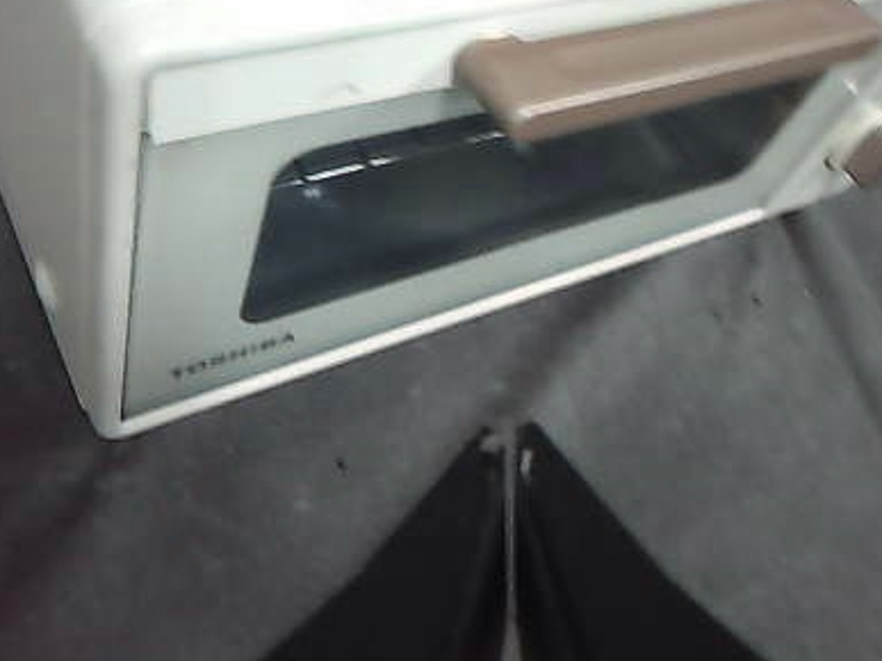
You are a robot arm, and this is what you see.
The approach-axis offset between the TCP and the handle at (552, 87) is 12.5 centimetres.
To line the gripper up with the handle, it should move 1.0 centimetres right and 1.3 centimetres up.
